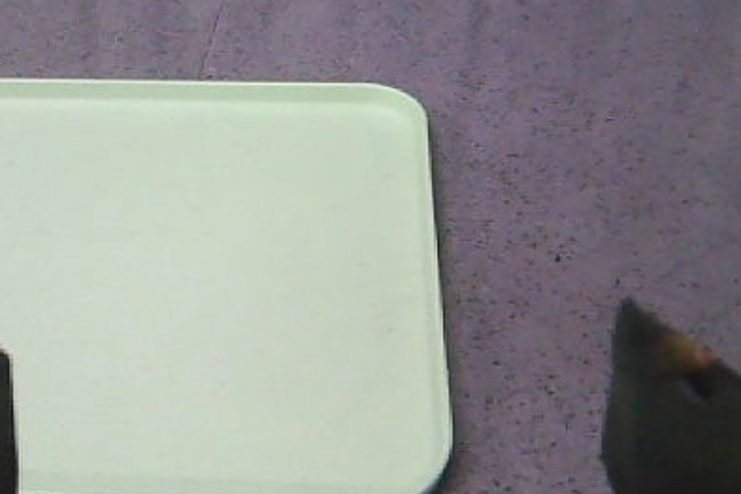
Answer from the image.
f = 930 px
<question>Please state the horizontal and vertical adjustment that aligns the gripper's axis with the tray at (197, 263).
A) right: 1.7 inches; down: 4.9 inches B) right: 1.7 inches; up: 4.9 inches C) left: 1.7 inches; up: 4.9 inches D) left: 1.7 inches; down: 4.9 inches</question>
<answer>D)</answer>
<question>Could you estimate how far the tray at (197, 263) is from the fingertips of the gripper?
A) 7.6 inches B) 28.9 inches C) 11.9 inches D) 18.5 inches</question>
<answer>C)</answer>
